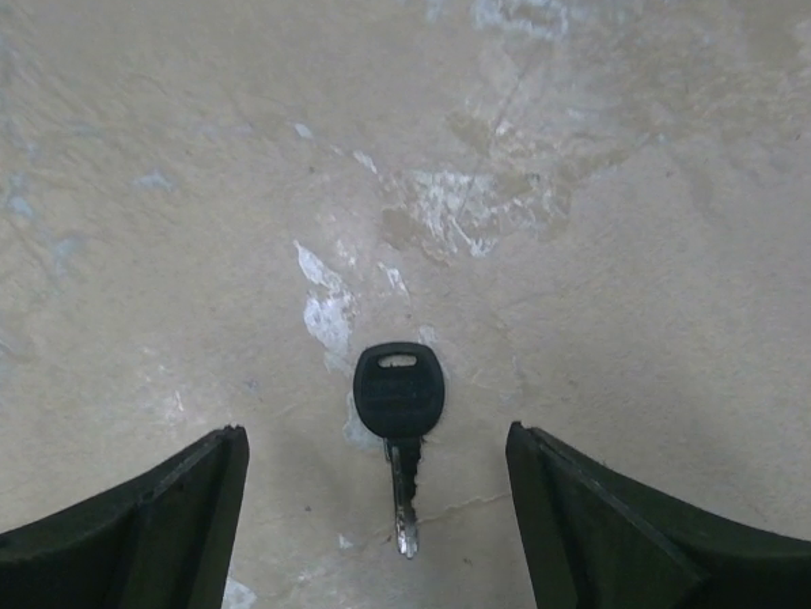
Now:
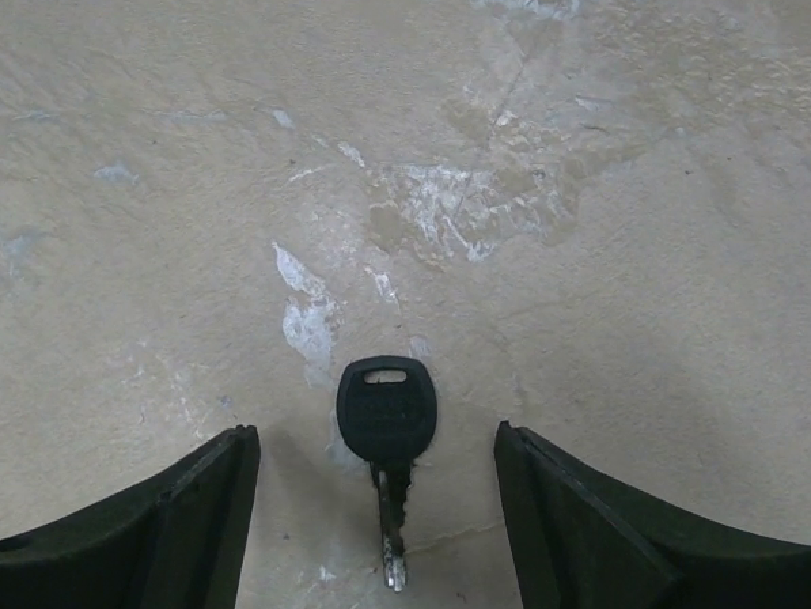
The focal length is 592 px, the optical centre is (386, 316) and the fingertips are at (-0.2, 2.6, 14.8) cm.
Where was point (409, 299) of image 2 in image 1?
[418, 291]
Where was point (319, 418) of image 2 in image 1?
[337, 400]
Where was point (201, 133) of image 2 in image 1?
[230, 145]
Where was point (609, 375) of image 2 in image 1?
[600, 358]
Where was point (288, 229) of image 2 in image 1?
[308, 229]
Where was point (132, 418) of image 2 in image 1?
[167, 401]
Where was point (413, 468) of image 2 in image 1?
[423, 444]
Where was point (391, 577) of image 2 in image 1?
[404, 544]
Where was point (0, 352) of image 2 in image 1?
[48, 343]
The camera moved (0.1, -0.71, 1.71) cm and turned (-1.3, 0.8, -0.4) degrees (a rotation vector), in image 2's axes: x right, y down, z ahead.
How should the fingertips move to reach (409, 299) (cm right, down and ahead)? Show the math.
Same point in image 1: (418, 291)
Lens distortion: small
Corrected for the turn = (418, 291) rotated by (1.3, -0.8, 0.4) degrees = (410, 278)
Shift in y = 278 - 299 = -21 px
Pixels from centre = 278 - 316 = -38 px
Depth = (focal length * move down - pixels from centre * move ahead) / shift = (592 * (-0.71) - (-38) * 1.71) / (-21) = (-420.32 - (-64.98)) / (-21) = -355.34 / (-21) = 16.9 cm
Right of the camera = (x - centre x) * depth / focal length = (409 - 386) * 16.9 / 592 = 0.7 cm
Down from the camera = (y - centre y) * depth / focal length = (299 - 316) * 16.9 / 592 = -0.5 cm
Offset = (right, down, depth) - fingertips = (0.7, -0.5, 16.9) - (-0.2, 2.6, 14.8) = (0.9, -3.1, 2.1) cm
Is that point where the fingertips would close? no
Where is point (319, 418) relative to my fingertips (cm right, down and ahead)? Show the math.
Same point in image 1: (337, 400)
Lens distortion: small
Corrected for the turn = (337, 400) rotated by (1.3, -0.8, 0.4) degrees = (328, 386)
Shift in y = 386 - 418 = -32 px
Pixels from centre = 386 - 316 = 70 px
Depth = (focal length * move down - pixels from centre * move ahead) / shift = (592 * (-0.71) - 70 * 1.71) / (-32) = (-420.32 - 119.7) / (-32) = -540.02 / (-32) = 16.9 cm
Right of the camera = (x - centre x) * depth / focal length = (319 - 386) * 16.9 / 592 = -1.9 cm
Down from the camera = (y - centre y) * depth / focal length = (418 - 316) * 16.9 / 592 = 2.9 cm
Offset = (right, down, depth) - fingertips = (-1.9, 2.9, 16.9) - (-0.2, 2.6, 14.8) = (-1.7, 0.3, 2.1) cm
Is that point where the fingertips would close? maybe
